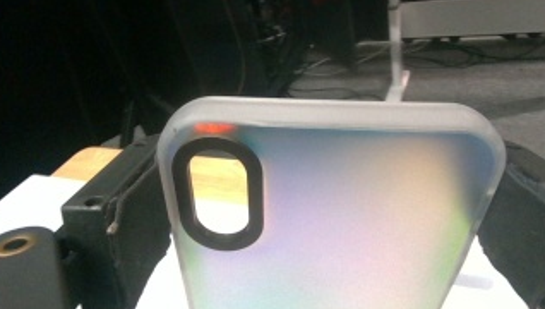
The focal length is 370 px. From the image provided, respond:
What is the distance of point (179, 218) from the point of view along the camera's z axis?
0.078m

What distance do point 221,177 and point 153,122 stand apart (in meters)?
1.186

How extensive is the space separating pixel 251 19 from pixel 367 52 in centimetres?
80.4

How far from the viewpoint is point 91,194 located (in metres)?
0.070

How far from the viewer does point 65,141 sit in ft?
4.527

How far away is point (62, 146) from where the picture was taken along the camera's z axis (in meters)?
1.367

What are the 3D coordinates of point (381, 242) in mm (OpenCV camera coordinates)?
(23, 19, 79)

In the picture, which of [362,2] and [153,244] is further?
[362,2]

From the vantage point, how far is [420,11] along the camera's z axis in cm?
145.8

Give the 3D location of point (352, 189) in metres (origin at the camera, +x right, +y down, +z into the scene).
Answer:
(0.015, 0.007, 0.072)

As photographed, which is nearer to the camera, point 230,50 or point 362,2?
point 230,50

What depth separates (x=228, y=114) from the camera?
0.067m

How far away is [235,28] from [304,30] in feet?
2.532

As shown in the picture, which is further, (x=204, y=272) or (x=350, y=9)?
(x=350, y=9)

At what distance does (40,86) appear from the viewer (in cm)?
126.6

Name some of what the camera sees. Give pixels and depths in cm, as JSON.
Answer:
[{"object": "translucent phone case", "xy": [331, 230], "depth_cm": 7.8}]

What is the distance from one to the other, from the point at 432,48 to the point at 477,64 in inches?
10.43

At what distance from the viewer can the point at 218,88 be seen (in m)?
1.591
